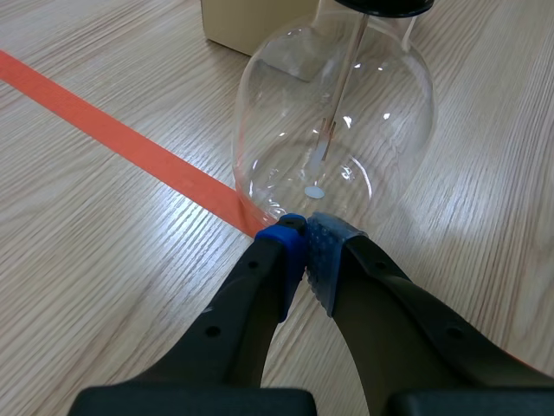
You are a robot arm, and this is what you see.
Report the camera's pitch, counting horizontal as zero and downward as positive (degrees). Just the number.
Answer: 57
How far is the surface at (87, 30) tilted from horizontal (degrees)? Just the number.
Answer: 0
